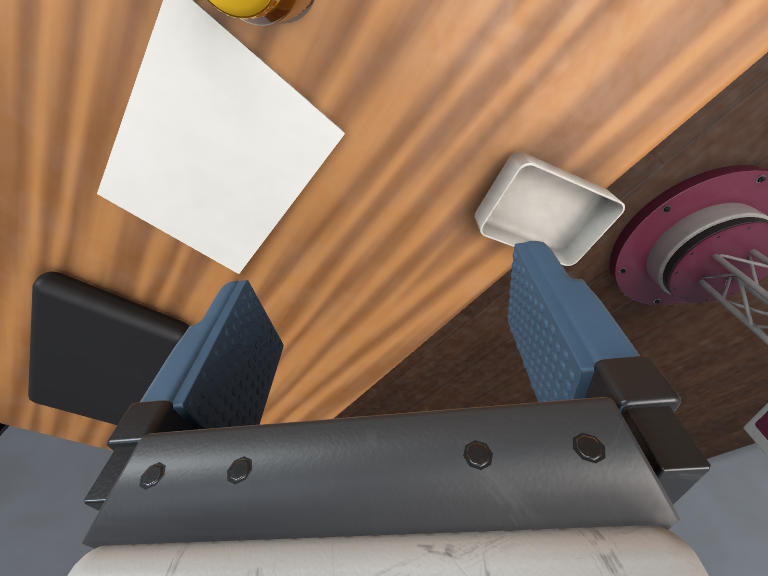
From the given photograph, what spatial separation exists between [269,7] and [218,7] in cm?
2.7

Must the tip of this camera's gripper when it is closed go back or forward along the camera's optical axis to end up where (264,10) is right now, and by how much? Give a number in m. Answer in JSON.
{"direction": "forward", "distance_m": 0.051}

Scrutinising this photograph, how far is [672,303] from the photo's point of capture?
54.26 inches

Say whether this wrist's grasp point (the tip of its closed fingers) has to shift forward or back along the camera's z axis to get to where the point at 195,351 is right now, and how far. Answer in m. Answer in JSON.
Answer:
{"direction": "back", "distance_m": 0.033}

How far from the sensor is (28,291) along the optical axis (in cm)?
44.8

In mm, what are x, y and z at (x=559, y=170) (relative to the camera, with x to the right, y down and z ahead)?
(167, -112, 322)

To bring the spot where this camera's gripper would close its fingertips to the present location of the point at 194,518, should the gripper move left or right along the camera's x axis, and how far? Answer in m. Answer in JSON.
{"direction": "left", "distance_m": 0.032}

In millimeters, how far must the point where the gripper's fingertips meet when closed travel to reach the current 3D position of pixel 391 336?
372

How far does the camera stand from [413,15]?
261mm

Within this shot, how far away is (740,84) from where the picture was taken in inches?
36.36

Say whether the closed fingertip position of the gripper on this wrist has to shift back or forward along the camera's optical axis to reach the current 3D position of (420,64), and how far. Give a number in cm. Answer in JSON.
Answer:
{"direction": "forward", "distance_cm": 15.0}

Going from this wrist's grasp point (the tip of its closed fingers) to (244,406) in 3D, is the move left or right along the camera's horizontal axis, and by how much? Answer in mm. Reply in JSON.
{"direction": "left", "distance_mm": 46}

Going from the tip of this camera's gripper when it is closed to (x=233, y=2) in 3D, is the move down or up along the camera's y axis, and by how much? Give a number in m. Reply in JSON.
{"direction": "up", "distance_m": 0.157}

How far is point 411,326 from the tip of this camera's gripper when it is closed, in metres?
0.357

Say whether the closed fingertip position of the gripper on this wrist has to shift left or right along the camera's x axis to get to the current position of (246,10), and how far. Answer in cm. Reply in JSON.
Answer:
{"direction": "left", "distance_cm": 7.4}

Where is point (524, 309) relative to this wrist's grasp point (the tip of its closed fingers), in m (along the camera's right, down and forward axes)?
(0.046, 0.002, -0.020)

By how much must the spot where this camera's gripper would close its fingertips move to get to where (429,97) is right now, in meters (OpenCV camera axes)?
(0.040, -0.172, 0.166)

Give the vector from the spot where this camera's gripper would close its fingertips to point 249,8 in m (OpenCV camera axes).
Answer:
(-0.072, -0.155, 0.050)
